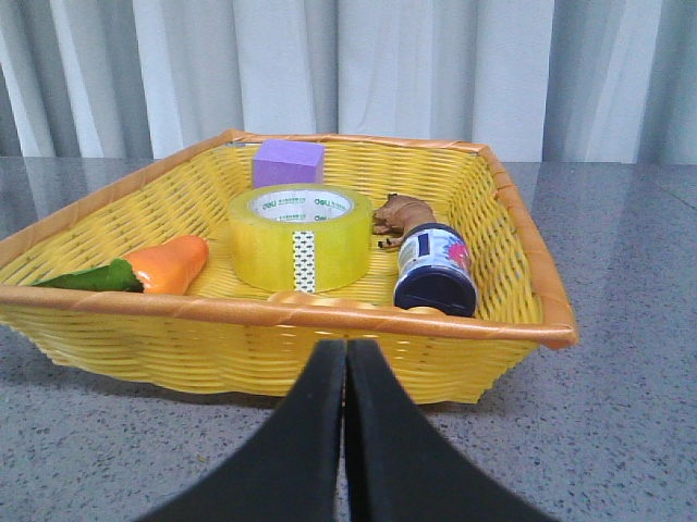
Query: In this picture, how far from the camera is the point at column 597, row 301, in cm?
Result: ~38.4 cm
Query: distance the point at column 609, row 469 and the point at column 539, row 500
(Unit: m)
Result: ~0.041 m
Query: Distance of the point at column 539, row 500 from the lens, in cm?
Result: ~22.8 cm
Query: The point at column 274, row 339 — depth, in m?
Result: ~0.232 m
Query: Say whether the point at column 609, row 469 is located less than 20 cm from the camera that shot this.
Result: No
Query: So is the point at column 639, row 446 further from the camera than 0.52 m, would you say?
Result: No
